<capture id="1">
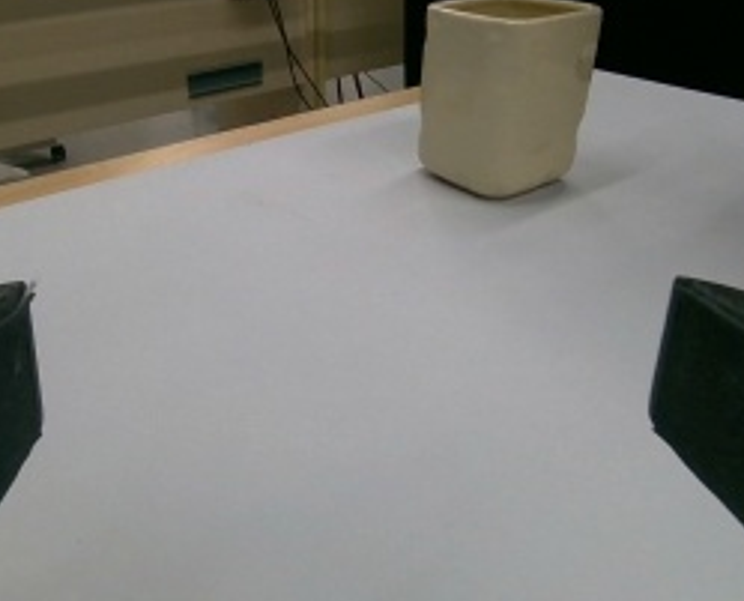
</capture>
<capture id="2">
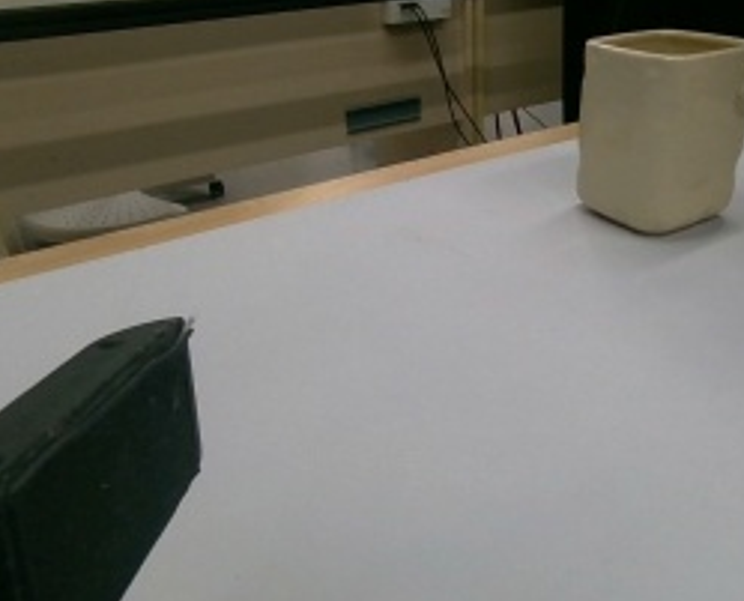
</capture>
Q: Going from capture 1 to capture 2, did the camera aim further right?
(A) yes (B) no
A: B
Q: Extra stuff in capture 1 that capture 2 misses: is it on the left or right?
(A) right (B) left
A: A
